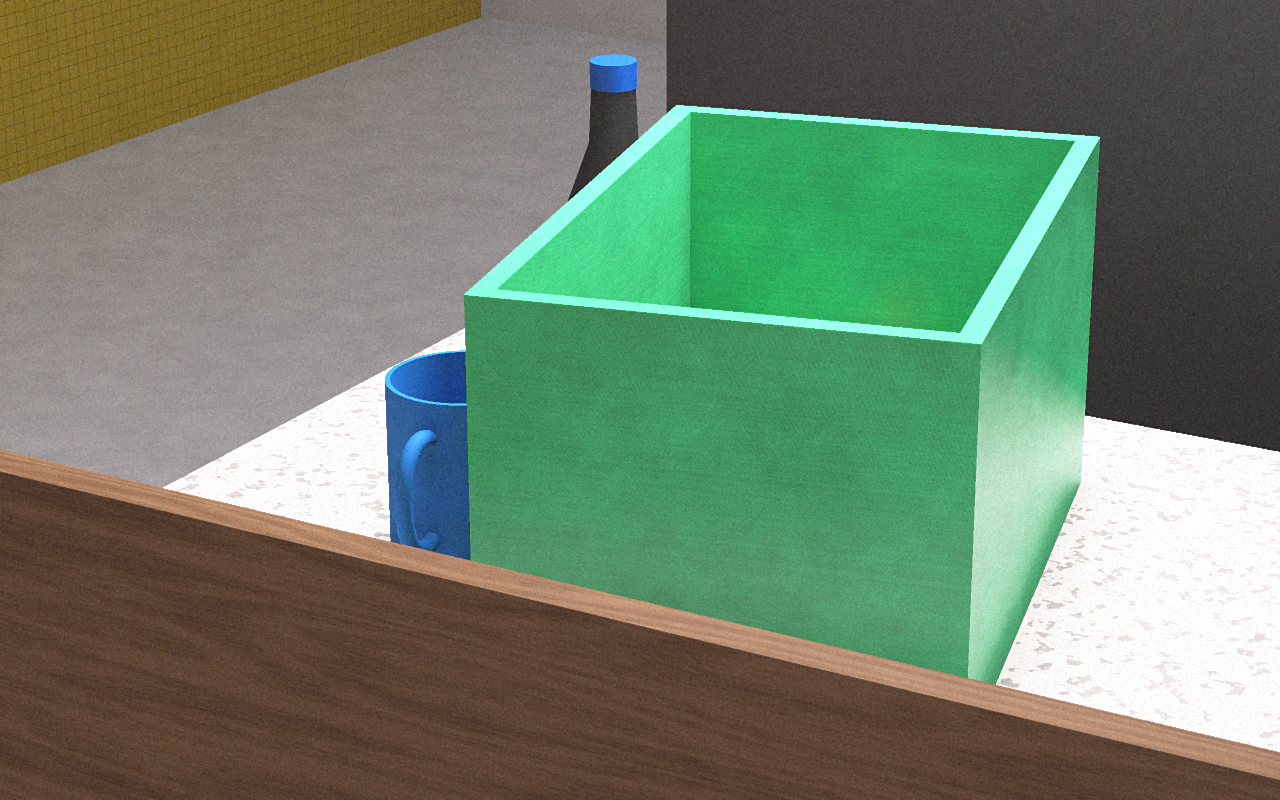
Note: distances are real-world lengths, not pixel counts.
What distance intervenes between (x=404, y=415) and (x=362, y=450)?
0.736 feet

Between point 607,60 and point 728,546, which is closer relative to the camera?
point 728,546

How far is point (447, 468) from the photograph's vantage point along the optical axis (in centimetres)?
162.5

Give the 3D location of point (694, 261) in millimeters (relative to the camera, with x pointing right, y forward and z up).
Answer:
(34, 1804, 86)

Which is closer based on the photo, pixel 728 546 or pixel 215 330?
pixel 728 546

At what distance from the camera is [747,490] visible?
143.7 cm

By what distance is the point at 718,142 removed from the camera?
1772 millimetres

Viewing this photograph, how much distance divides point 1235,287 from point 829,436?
0.772m

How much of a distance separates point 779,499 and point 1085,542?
0.335 meters

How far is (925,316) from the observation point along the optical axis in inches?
69.75

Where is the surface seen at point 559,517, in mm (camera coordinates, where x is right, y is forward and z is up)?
(-41, 1472, -60)

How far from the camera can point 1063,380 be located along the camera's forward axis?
1.667 m

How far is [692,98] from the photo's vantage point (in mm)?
2280

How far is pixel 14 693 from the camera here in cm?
130.4

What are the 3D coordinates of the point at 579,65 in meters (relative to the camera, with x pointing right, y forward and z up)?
(-0.115, 5.528, 0.636)

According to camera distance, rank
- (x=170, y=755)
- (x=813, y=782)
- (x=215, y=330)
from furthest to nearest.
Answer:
(x=215, y=330), (x=170, y=755), (x=813, y=782)

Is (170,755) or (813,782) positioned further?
(170,755)

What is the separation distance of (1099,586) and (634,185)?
1.147ft

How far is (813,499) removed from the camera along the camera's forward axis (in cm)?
142.8

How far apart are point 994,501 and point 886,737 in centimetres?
40.5

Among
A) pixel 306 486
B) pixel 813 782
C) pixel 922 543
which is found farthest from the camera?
pixel 306 486

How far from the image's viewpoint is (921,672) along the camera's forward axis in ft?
3.533

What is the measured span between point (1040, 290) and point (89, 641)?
0.554 m
